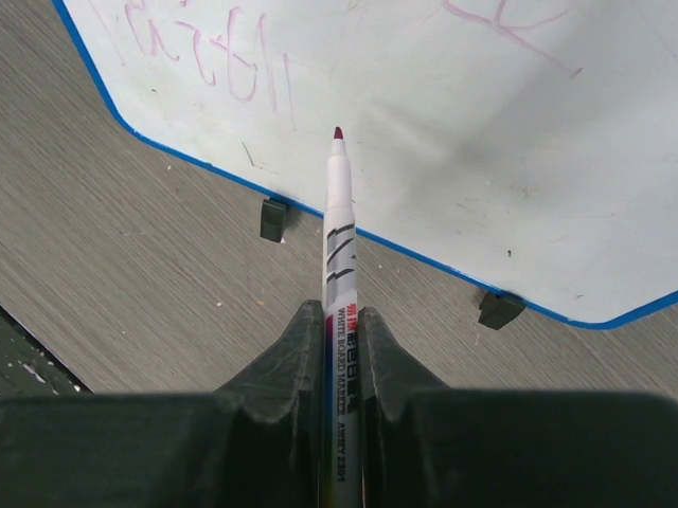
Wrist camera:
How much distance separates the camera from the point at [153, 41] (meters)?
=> 0.195
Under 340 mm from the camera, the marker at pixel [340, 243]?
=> Yep
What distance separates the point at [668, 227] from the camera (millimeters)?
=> 162
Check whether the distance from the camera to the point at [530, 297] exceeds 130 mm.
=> Yep
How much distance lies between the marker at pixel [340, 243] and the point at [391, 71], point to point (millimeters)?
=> 64
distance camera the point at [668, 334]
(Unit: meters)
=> 0.269
